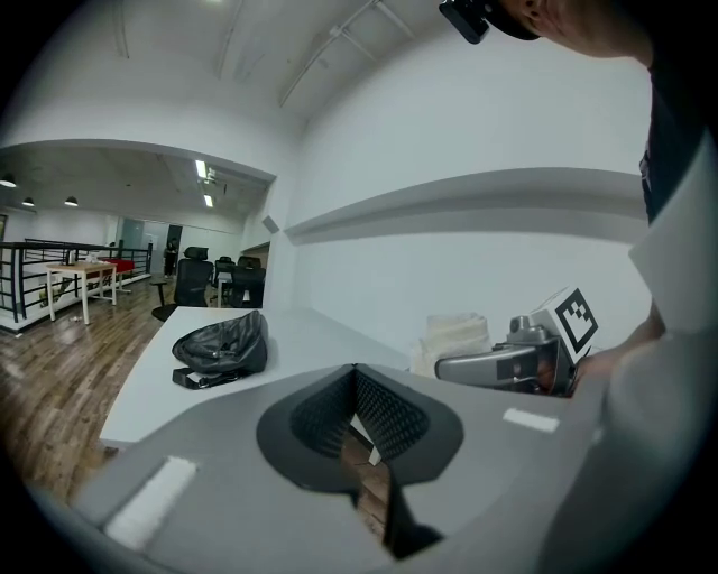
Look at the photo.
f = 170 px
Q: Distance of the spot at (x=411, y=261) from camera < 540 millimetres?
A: no
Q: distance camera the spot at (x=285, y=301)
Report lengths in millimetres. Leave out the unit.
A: 1862
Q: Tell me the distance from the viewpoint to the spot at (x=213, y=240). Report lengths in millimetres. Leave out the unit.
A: 4548
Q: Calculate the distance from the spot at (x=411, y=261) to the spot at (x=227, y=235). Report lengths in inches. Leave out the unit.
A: 247.4
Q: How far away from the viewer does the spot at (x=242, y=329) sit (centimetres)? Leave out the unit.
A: 48.2
